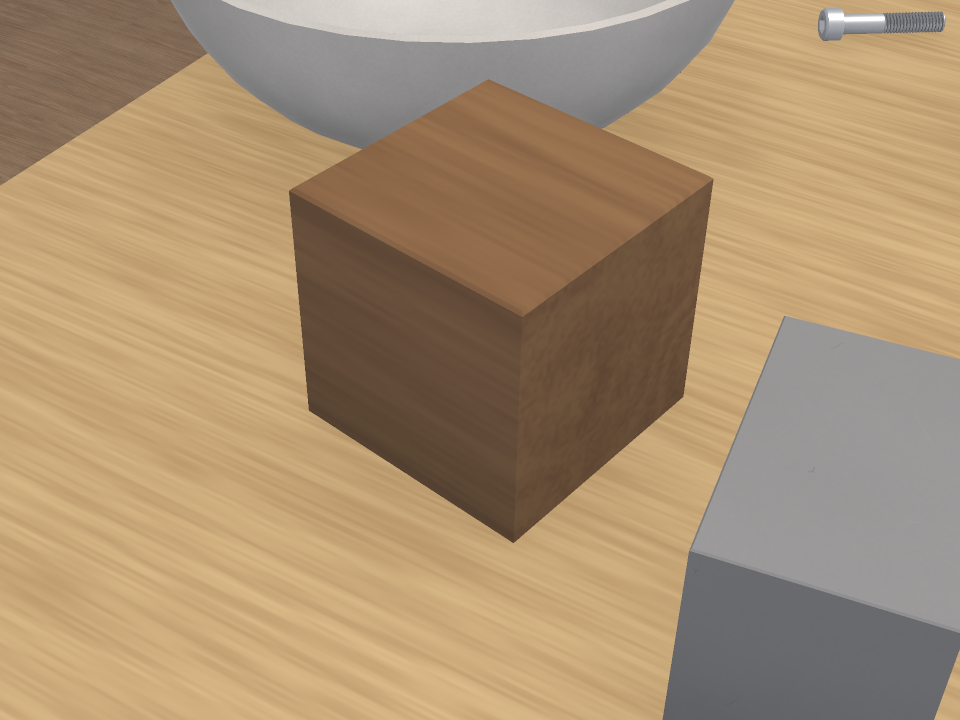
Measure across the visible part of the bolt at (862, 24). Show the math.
Physical size ≈ 3.6 cm
Opposite edges: (818, 24), (944, 24)
Size in the image = 944 − 818 = 126 px
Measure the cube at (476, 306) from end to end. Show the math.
Physical size ≈ 7.6 cm
Opposite edges: (380, 456), (594, 126)
Size in the image = √((594 − 380)² + (456 − 126)²) = 393 px
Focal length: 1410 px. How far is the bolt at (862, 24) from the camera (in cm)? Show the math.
Depth = focal length × physical size ÷ size in the image = 1410 × 3.6 ÷ 126 = 40.3 cm
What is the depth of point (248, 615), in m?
0.248
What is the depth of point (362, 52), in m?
0.299
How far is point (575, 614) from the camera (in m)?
0.249
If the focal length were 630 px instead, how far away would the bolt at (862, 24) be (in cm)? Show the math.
Depth = focal length × physical size ÷ size in the image = 630 × 3.6 ÷ 126 = 18.0 cm
